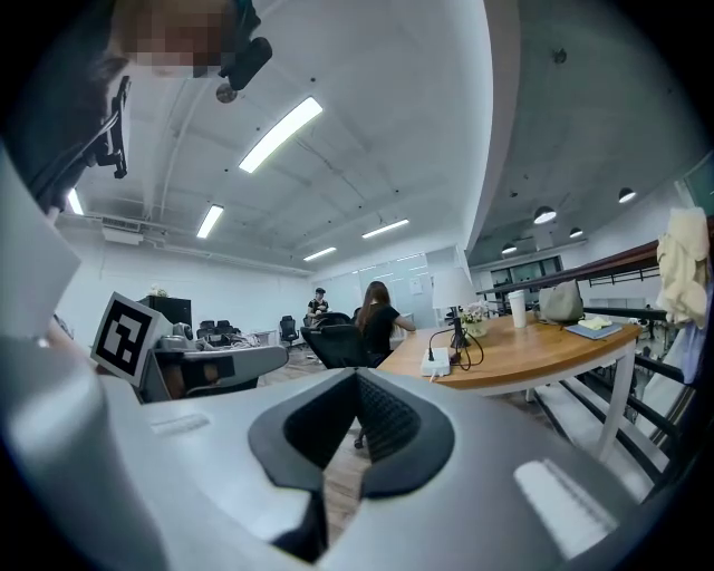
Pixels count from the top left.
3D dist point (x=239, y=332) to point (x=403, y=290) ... 4.39m.
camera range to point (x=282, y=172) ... 2.72m.
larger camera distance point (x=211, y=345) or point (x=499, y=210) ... Point (x=499, y=210).
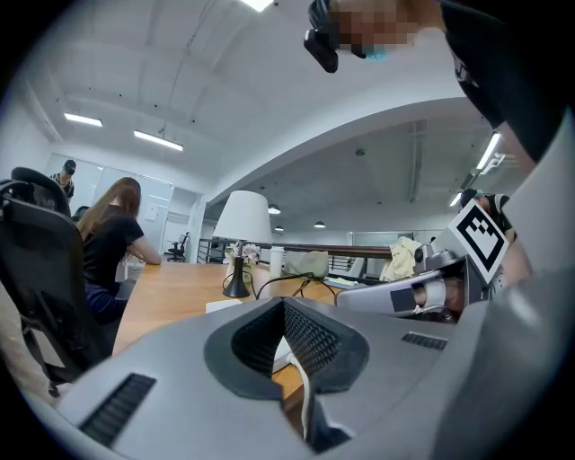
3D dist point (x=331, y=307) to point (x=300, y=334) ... 0.03m.
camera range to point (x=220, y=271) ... 0.75m.
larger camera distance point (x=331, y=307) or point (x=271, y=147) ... Point (x=271, y=147).
